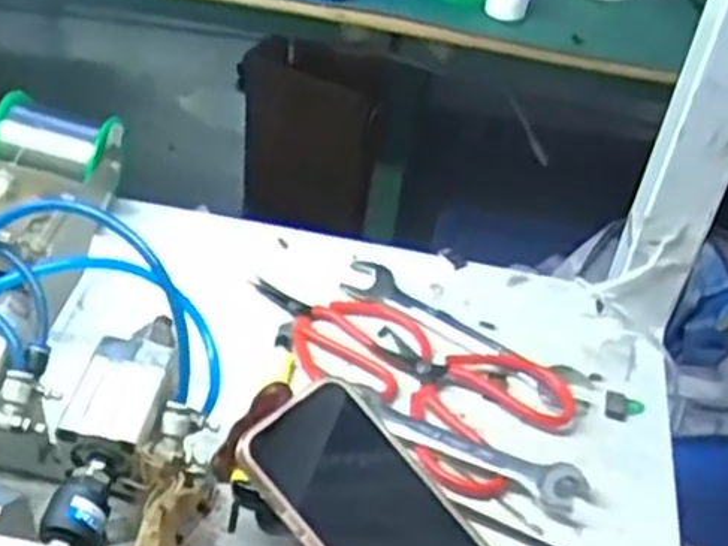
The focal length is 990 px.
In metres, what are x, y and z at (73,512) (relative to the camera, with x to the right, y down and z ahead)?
(-0.119, 0.098, 0.398)

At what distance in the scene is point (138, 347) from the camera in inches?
18.31

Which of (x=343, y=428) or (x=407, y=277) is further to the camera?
(x=407, y=277)

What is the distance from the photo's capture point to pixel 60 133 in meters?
0.65

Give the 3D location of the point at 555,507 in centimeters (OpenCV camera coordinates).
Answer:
(10.5, 13.0, 53.7)

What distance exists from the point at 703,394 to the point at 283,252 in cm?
54.6

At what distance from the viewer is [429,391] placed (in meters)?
0.59

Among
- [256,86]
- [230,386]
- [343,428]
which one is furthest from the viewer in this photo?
[256,86]

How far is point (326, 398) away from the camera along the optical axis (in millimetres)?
505

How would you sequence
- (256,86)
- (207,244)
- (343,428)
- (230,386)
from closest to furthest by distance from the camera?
1. (343,428)
2. (230,386)
3. (207,244)
4. (256,86)

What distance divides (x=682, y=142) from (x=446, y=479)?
0.23 metres

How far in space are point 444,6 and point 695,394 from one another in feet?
1.77

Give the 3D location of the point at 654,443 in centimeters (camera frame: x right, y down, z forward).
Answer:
(17.6, 10.4, 59.5)

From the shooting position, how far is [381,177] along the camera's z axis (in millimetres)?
957

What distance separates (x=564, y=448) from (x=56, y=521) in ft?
0.99

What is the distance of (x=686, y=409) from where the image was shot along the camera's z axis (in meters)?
1.04

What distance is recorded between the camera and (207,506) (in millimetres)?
520

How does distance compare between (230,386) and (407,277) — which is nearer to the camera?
(230,386)

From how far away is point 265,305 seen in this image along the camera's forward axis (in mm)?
639

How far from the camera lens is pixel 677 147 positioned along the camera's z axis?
1.845 feet

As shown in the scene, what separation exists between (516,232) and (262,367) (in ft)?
2.54

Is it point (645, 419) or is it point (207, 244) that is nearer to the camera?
point (645, 419)

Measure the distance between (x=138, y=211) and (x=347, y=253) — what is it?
6.16 inches
